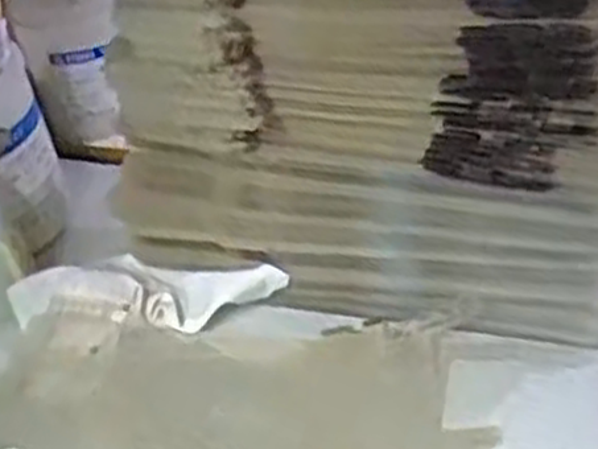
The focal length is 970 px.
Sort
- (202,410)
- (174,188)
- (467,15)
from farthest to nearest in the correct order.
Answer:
(174,188)
(202,410)
(467,15)

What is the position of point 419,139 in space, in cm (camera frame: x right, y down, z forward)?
(6.5, -4.6, 52.3)

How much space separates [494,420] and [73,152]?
0.46 m

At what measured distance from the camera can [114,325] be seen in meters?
0.63

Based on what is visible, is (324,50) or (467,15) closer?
(467,15)

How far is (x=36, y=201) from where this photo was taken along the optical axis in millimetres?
713

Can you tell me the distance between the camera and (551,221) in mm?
523

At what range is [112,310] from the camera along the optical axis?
639 mm

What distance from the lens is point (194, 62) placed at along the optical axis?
0.53 metres

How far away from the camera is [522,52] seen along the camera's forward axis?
0.44 metres

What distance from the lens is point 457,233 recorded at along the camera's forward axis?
0.55 meters

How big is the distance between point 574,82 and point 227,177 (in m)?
0.24

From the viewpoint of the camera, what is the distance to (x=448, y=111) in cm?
49.1

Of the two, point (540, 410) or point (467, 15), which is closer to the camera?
point (467, 15)

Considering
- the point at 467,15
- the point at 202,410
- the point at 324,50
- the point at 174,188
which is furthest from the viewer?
the point at 174,188

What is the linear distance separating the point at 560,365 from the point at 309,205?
175 mm

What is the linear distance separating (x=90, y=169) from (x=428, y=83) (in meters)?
0.41

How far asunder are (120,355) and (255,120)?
178 millimetres

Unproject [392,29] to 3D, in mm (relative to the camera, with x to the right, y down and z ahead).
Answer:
(47, -97, 481)

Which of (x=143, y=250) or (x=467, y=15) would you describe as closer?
(x=467, y=15)

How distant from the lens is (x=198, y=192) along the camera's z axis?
2.061 feet

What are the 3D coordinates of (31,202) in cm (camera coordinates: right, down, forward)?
(-18.7, -1.5, 70.8)

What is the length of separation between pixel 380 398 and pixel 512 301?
9.5 cm
